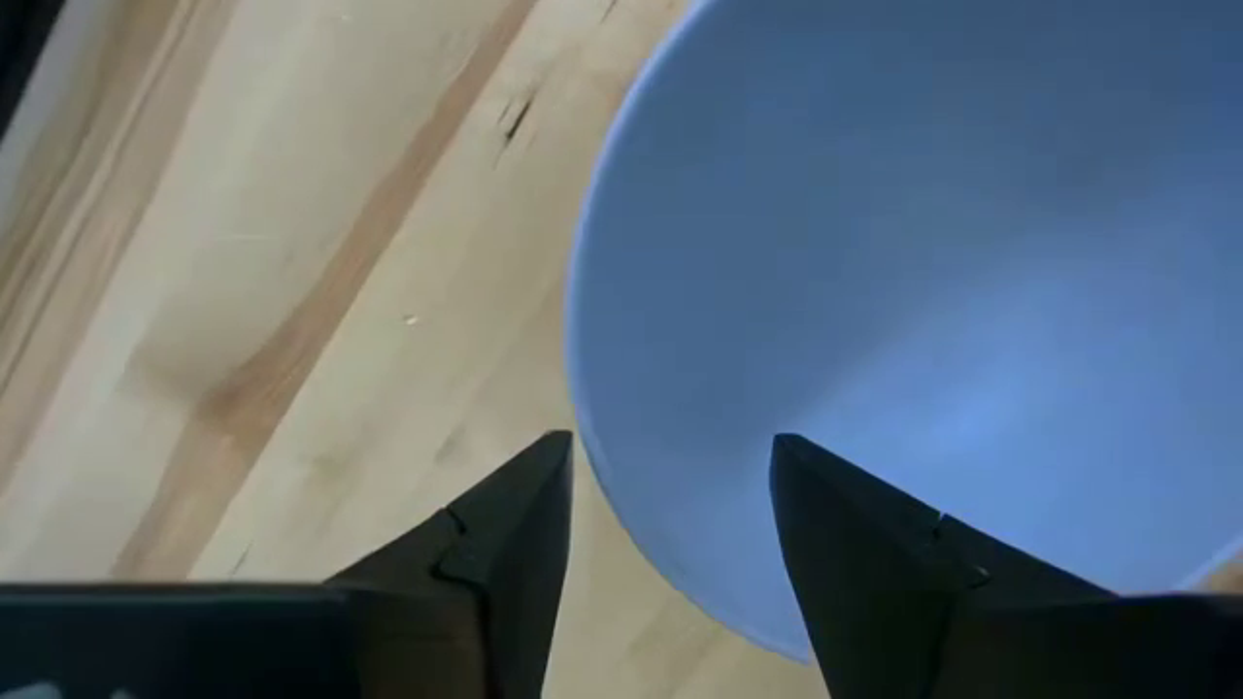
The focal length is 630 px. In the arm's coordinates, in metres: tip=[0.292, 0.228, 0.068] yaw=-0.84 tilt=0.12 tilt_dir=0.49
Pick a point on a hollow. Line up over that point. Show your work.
Hollow: at (933, 292)
Spot straight below the gripper: (653, 358)
Error right in the image ≈ 0.065 m
Error up in the image ≈ 0.024 m
Image right, in the arm's axes = (cos(yaw), sin(yaw)) = (cos(-0.84), sin(-0.84)) = (0.667, -0.745)
Image up, in the arm's axes = (-sin(yaw), cos(yaw)) = (0.745, 0.667)
Move = error right × image right + error up × image up = 0.065 × (0.667, -0.745) + 0.024 × (0.745, 0.667) = (0.061, -0.032) m
Target = tip + move = (0.292, 0.228) + (0.061, -0.032) = (0.353, 0.196) m
Distance to move = √(0.061² + (-0.032)²) = 0.069 m
Already lined up (within 0.02 m)? 0.069 ≥ 0.02, so no
